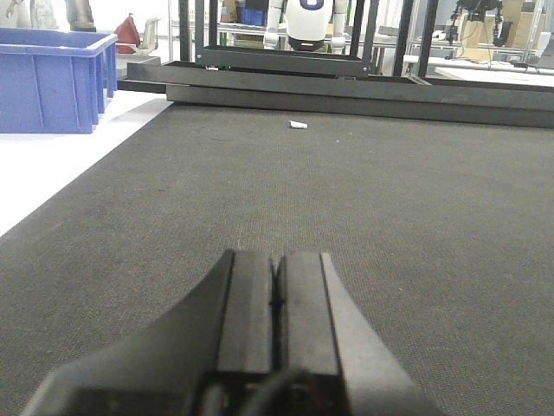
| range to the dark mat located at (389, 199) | 54.1 cm |
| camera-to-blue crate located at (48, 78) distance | 82.0 cm |
